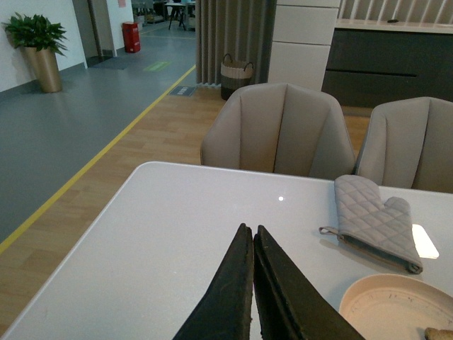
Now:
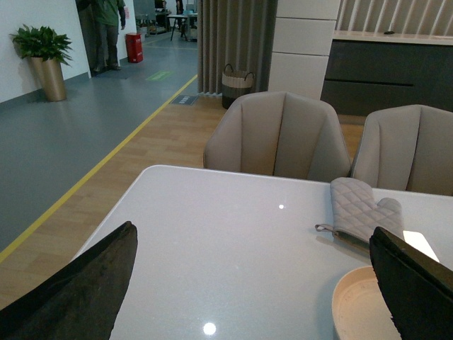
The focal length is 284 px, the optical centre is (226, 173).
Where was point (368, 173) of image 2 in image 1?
[373, 169]
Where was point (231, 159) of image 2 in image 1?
[229, 154]
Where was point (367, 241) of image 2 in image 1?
[374, 245]
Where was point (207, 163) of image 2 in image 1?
[204, 159]
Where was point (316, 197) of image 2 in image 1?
[320, 197]
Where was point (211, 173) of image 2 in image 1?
[208, 170]
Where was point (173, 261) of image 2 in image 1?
[167, 268]
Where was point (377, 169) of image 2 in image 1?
[383, 165]
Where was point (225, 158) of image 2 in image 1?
[223, 153]
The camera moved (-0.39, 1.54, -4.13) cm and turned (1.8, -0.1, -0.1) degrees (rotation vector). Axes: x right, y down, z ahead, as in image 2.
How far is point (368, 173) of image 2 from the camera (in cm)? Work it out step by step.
Match in image 1: (373, 169)
Lens distortion: small
Corrected for the turn = (373, 169) rotated by (-1.8, 0.1, 0.1) degrees = (374, 178)
Disparity in x = 374 - 368 = 6 px, too small to triangulate
Estimated depth ≈ 83.8 cm
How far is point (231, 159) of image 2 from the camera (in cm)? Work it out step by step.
Match in image 1: (229, 154)
Lens distortion: small
Corrected for the turn = (229, 154) rotated by (-1.8, 0.1, 0.1) degrees = (230, 163)
Disparity in y = 163 - 159 = 4 px, too small to triangulate
Estimated depth ≈ 90.6 cm
